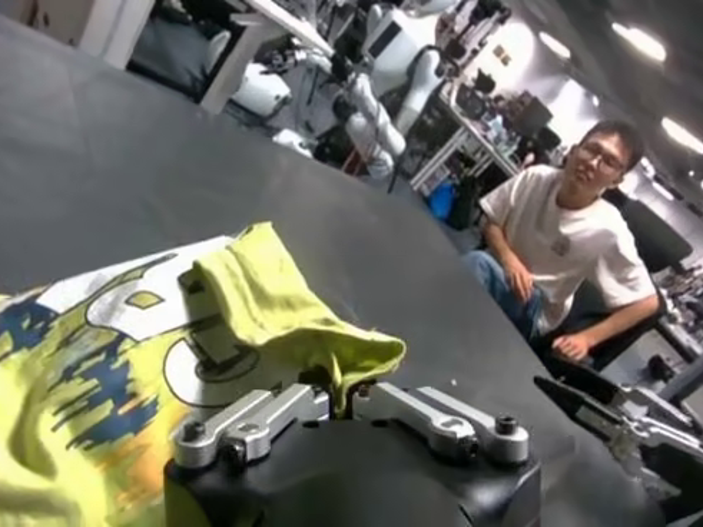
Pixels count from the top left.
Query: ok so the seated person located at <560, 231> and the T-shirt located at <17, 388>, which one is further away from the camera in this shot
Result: the seated person
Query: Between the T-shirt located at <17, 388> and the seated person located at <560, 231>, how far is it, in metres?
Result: 1.644 metres
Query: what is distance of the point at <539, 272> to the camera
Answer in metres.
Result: 1.658 metres
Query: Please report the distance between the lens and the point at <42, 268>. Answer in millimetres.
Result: 264 millimetres
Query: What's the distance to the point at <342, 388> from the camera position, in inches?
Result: 9.2 inches
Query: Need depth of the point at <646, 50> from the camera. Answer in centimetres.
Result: 478.5 centimetres
